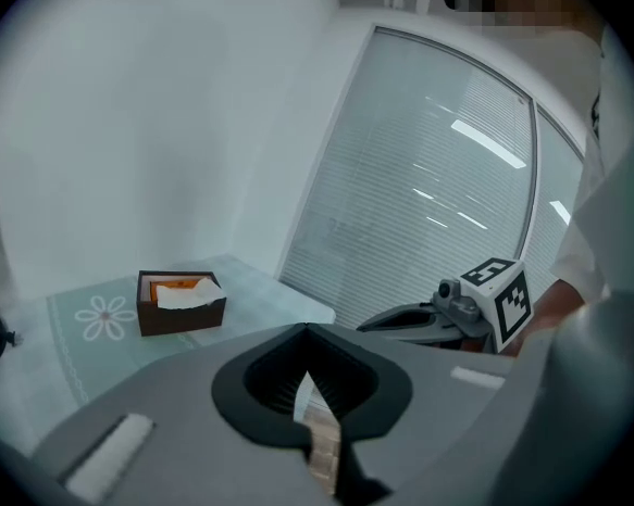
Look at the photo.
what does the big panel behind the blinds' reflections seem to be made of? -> it seems to be made of glass.
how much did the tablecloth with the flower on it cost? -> i can't tell its price from the photo.
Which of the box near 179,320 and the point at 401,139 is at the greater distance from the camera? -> The point at 401,139
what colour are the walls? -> white or pale grey
